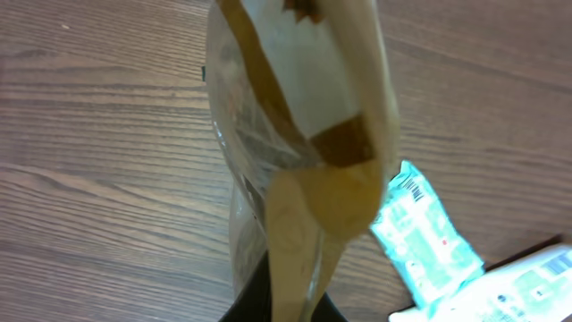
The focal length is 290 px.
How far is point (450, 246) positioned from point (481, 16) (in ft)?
0.864

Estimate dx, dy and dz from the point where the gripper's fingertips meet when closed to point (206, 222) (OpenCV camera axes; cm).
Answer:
(-7.6, 2.8, 19.4)

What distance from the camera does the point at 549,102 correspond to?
1.064ft

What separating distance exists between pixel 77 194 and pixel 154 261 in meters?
0.102

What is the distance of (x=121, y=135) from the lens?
0.294 m

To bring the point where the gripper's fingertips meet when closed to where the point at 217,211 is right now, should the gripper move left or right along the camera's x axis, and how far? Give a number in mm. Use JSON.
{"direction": "left", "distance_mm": 66}

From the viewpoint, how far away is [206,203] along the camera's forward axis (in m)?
0.291

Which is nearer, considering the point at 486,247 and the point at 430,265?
the point at 430,265

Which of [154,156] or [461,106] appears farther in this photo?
[461,106]

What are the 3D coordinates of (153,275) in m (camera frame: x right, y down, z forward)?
(-0.127, 0.113, 0.280)

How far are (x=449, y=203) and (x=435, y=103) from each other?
0.109 metres

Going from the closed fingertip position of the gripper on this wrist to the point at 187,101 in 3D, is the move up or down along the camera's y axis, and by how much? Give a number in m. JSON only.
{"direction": "up", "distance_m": 0.095}

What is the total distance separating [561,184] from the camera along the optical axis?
31.4cm

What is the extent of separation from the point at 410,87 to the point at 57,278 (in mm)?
408

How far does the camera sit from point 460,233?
0.989ft

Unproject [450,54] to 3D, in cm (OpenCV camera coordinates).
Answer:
(18.9, -11.9, 32.4)

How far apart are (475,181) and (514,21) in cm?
19.6

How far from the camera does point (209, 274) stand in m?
0.283

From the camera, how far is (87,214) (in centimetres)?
28.3

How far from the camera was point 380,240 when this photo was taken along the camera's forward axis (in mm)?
286

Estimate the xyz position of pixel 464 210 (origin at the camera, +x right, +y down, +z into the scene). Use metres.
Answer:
(0.191, 0.054, 0.305)

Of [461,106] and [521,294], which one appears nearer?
[521,294]

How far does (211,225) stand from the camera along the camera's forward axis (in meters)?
0.289

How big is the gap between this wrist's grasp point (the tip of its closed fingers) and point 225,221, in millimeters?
205

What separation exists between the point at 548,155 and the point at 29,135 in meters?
0.549
